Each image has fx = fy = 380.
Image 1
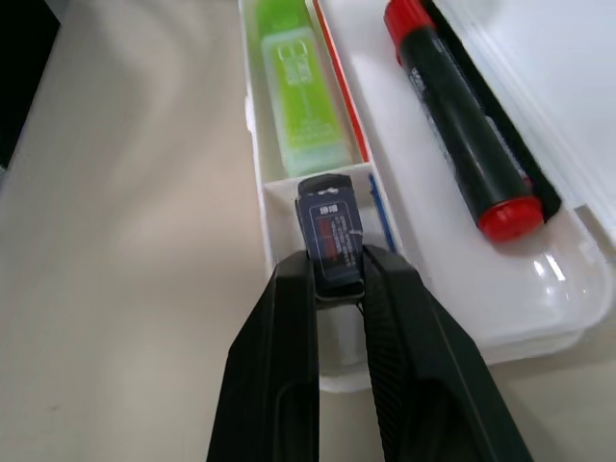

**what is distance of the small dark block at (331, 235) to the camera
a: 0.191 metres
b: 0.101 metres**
b

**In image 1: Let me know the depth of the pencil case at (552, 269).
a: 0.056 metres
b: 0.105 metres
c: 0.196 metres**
b

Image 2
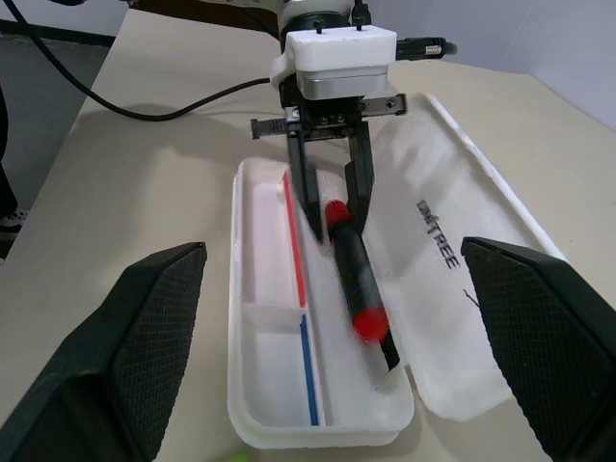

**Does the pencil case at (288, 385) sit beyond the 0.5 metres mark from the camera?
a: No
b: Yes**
a

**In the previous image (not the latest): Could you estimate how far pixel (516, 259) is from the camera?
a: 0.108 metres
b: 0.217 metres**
a

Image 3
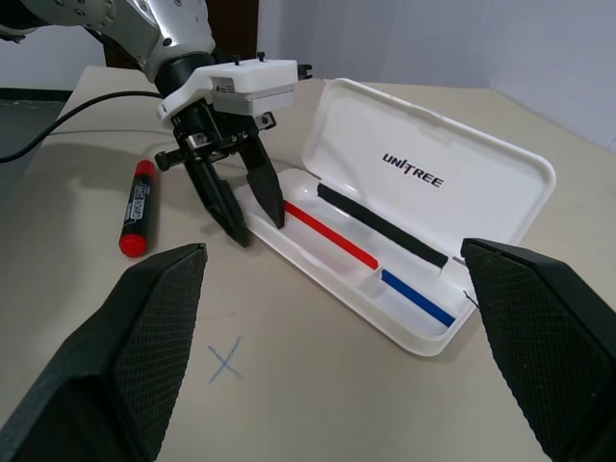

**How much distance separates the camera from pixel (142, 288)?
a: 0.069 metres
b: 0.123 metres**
a

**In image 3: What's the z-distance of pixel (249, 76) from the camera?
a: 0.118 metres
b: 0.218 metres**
b

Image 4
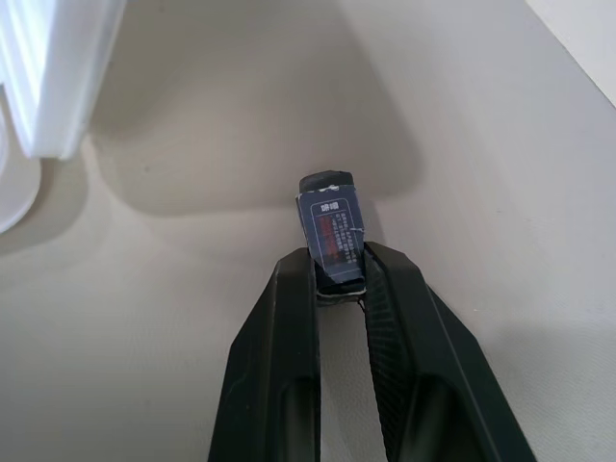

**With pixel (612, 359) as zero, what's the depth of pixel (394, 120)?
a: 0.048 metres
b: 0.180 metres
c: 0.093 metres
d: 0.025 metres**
d

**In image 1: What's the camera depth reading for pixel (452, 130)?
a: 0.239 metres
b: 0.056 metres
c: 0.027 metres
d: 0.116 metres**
d

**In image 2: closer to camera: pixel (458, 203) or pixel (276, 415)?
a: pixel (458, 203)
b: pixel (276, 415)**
b

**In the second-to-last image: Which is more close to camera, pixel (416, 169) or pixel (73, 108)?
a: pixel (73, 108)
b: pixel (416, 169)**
b

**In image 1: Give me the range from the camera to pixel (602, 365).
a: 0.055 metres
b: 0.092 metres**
b

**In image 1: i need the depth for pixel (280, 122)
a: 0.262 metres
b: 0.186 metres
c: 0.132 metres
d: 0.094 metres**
c

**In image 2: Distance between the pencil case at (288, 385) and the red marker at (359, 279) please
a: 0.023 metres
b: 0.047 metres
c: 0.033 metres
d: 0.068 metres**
d

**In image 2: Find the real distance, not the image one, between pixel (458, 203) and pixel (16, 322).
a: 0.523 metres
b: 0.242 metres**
b

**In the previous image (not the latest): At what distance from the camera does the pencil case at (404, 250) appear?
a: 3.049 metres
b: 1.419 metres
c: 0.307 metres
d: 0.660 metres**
c

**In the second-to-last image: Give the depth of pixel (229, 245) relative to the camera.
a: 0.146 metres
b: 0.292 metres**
b

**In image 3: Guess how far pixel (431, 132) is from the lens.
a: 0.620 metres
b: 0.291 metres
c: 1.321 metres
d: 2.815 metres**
b

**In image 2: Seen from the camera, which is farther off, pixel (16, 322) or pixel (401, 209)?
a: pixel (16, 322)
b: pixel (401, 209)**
b

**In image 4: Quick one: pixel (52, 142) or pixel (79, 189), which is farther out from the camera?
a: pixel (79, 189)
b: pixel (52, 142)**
a

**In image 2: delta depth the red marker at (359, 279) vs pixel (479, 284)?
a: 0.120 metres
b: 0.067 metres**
a

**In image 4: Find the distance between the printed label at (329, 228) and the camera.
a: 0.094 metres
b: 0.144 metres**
a

